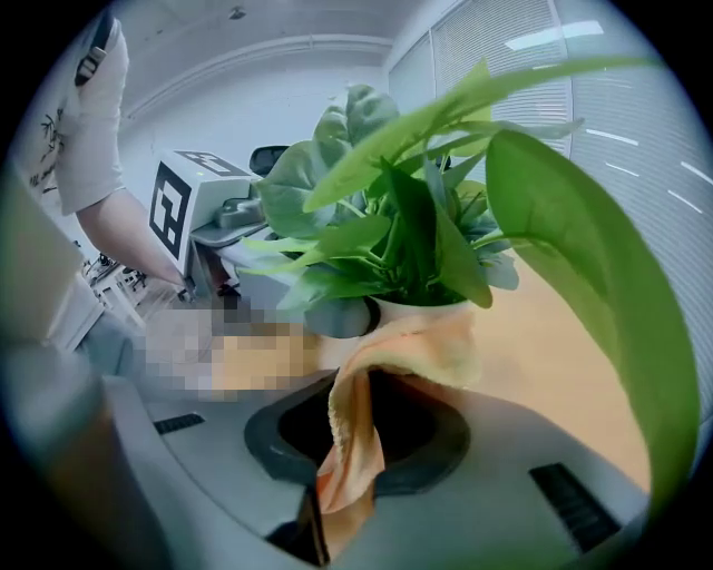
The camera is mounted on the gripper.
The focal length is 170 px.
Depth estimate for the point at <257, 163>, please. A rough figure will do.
37 inches, roughly.
